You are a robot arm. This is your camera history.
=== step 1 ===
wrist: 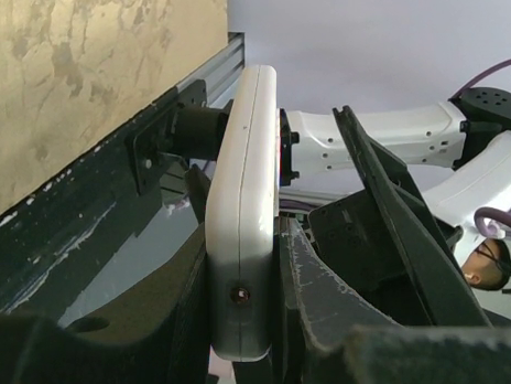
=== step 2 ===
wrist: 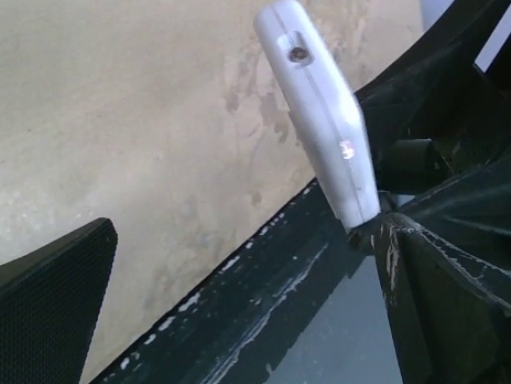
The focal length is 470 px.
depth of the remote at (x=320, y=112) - 12.9 cm.
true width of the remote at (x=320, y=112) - 1.9 cm.
